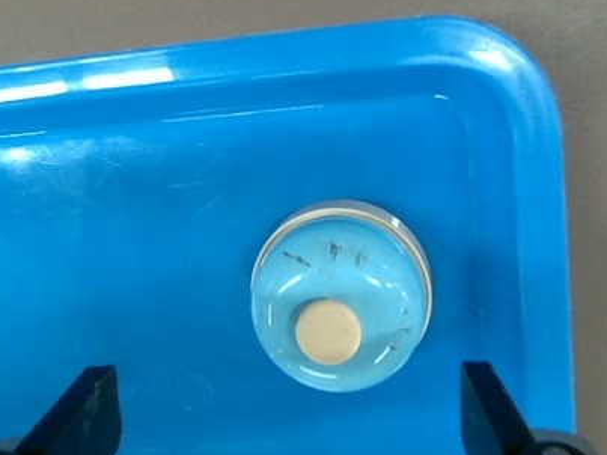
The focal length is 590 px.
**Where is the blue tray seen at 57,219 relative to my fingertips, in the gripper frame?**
left by 9.5 centimetres, up by 2.9 centimetres and forward by 7.0 centimetres

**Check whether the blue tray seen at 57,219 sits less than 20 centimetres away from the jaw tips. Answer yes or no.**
yes

